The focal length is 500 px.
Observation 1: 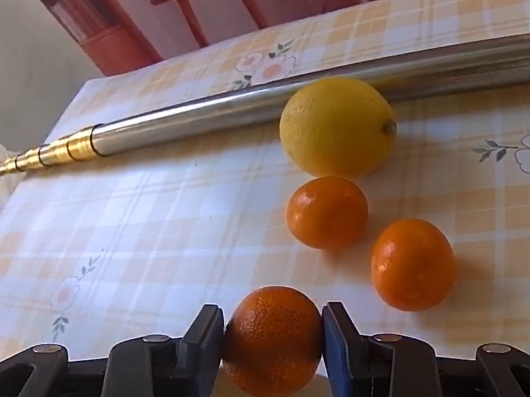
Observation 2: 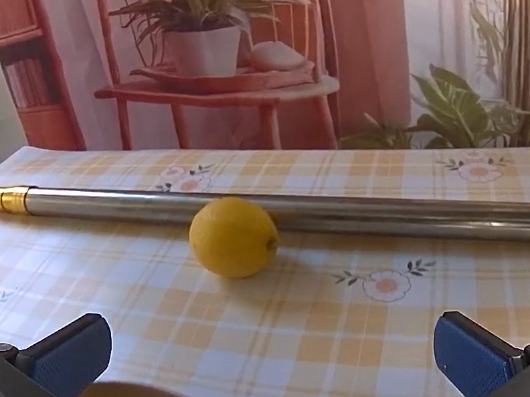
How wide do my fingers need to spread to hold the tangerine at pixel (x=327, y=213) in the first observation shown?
4.0 cm
